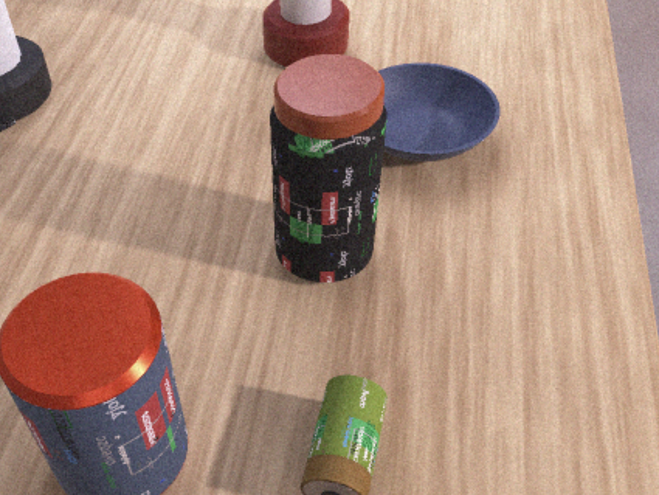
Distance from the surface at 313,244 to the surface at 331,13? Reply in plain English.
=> Somewhere around 25.9 centimeters.
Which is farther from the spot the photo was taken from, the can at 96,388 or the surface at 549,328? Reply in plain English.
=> It's the surface at 549,328.
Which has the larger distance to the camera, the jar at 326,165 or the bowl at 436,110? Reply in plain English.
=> The bowl, it's more distant.
